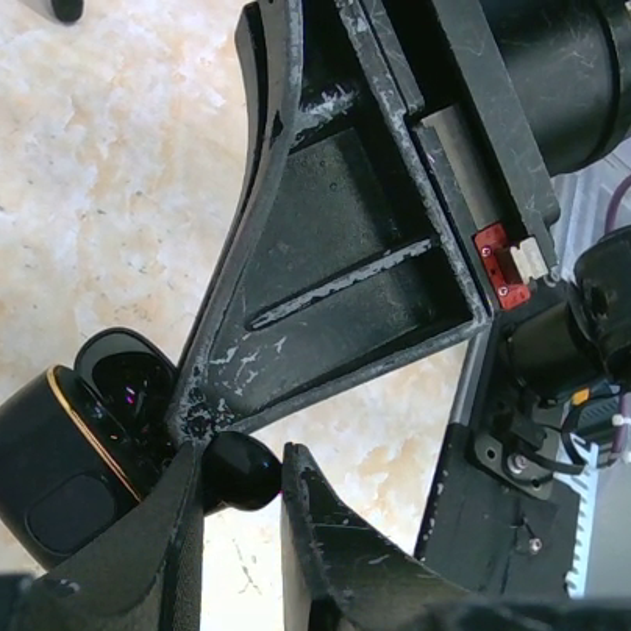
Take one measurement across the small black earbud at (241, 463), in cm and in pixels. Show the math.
True size ≈ 1.6 cm
Edges: (240, 433), (243, 509)
Apparent size = √((243 − 240)² + (509 − 433)²) = 76 px
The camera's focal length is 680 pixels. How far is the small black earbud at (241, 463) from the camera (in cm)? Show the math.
Distance from the camera = focal length × true size ÷ apparent size = 680 × 1.6 ÷ 76 = 14.3 cm
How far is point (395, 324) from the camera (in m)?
0.166
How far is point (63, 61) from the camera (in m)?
0.411
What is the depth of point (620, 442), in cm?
51.3
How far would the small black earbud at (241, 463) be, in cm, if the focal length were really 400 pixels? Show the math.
Distance from the camera = focal length × true size ÷ apparent size = 400 × 1.6 ÷ 76 = 8.4 cm
